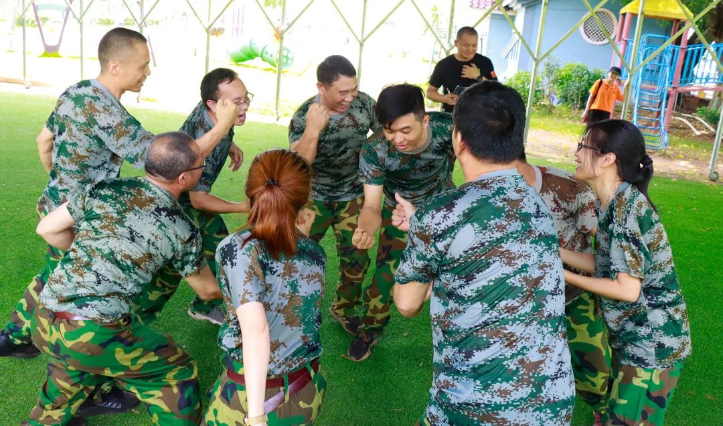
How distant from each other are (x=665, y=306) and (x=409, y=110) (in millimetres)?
1498

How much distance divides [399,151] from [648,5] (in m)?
15.0

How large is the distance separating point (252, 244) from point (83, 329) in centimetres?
86

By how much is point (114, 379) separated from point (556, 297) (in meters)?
2.00

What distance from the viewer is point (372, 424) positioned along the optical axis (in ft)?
10.3

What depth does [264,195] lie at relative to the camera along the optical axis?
2.15 metres

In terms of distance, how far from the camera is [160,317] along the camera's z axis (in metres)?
4.07

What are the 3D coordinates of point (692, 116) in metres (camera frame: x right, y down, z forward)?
(8.92, -2.61, 16.61)

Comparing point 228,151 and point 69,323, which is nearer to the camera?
point 69,323

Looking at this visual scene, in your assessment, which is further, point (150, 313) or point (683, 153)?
point (683, 153)

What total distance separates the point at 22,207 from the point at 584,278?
531cm

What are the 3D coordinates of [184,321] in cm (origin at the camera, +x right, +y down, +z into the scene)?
(-116, 71, 403)

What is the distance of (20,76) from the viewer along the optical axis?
1588 centimetres

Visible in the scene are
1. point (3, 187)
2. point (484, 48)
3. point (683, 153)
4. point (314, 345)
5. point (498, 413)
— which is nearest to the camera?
point (498, 413)

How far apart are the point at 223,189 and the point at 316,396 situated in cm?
509

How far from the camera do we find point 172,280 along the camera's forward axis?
3.21m

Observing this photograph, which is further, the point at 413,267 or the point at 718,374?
the point at 718,374

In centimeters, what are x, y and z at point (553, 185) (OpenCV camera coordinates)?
(91, -13, 292)

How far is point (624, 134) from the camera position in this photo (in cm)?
256

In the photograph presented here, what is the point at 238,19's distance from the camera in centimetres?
2005

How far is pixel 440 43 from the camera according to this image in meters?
9.72

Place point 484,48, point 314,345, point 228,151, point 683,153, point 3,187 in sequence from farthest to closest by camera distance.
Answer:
point 484,48, point 683,153, point 3,187, point 228,151, point 314,345

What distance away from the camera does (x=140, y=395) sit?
8.55 ft
